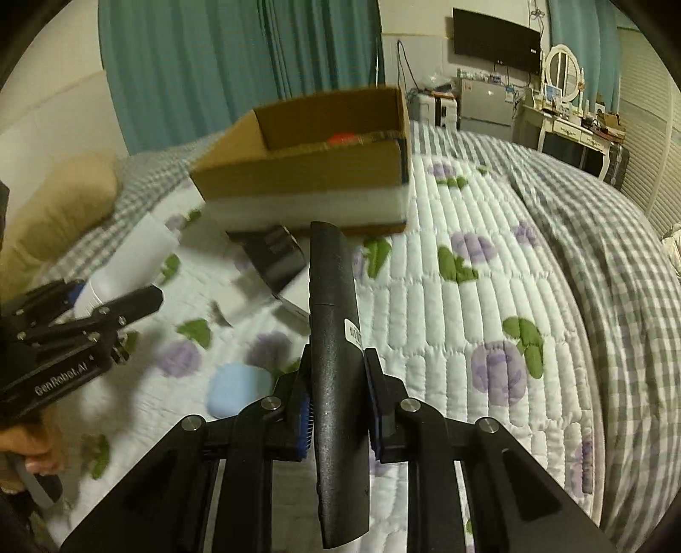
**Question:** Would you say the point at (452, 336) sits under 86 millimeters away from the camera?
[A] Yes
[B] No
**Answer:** B

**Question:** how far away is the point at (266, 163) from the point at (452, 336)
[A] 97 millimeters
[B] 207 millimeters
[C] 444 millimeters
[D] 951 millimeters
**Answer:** B

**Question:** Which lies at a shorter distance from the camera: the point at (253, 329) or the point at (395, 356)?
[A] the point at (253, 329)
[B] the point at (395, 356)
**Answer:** B

